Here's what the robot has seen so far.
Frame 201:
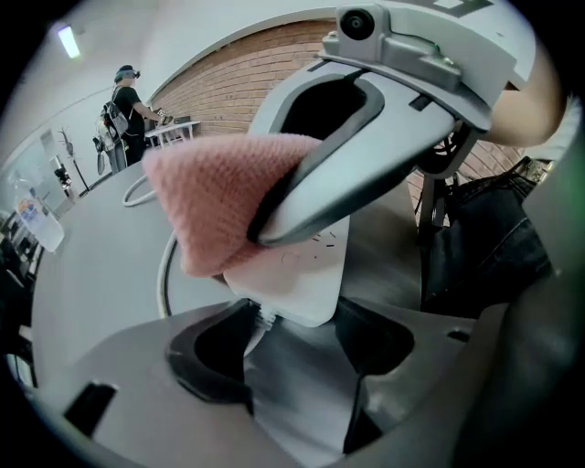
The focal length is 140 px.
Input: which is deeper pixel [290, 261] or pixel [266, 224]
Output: Pixel [290, 261]
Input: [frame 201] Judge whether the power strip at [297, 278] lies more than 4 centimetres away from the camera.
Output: Yes
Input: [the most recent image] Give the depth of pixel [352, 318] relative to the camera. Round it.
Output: 5 centimetres
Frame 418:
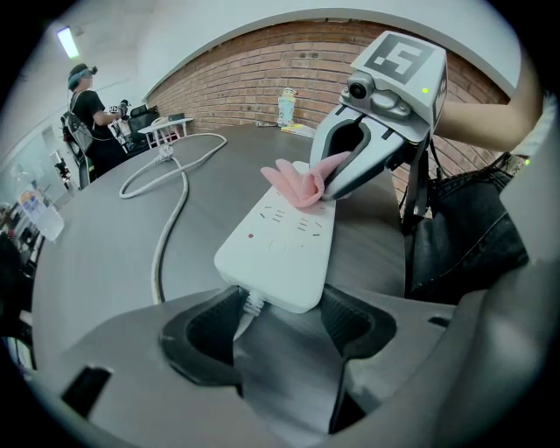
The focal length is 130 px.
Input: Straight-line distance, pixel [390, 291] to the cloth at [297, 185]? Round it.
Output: 16 centimetres
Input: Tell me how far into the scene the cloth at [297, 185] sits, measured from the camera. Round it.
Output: 15 centimetres
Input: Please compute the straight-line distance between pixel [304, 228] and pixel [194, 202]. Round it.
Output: 16 centimetres
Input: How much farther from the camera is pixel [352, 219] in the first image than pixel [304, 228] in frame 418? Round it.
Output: 7 centimetres
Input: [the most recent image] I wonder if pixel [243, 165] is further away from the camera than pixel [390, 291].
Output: Yes
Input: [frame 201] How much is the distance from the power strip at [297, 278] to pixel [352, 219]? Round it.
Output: 14 centimetres
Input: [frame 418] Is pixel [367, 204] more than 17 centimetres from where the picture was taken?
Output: Yes
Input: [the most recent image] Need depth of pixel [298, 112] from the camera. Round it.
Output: 65 centimetres
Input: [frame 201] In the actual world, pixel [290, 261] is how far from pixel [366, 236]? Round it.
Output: 12 centimetres
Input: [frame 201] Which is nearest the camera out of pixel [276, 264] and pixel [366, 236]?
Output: Pixel [276, 264]
